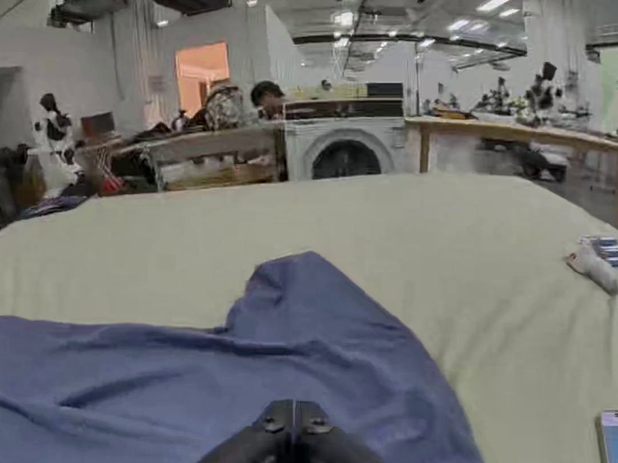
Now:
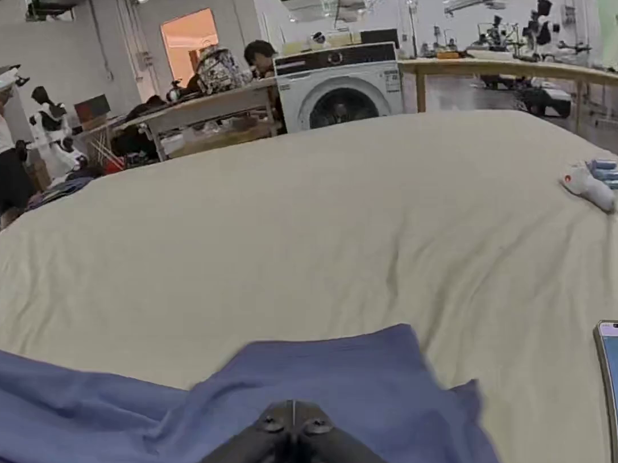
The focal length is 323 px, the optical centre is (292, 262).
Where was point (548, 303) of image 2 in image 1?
[552, 388]
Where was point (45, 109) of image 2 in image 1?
[51, 118]
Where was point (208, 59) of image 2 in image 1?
[219, 94]
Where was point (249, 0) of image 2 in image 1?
[264, 39]
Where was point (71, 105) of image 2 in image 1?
[77, 117]
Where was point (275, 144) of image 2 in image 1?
[279, 191]
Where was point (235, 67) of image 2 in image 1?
[244, 106]
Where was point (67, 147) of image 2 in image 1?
[68, 159]
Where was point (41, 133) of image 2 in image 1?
[44, 140]
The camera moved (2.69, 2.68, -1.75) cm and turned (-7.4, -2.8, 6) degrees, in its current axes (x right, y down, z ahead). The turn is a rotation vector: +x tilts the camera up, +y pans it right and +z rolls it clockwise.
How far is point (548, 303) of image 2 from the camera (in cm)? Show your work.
Match in image 1: (552, 388)
Lens distortion: too large to triangulate
Depth by eye ≈ 26.5 cm
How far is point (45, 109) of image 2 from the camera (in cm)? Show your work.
Match in image 1: (51, 118)
Lens distortion: too large to triangulate
Depth by eye ≈ 284.7 cm
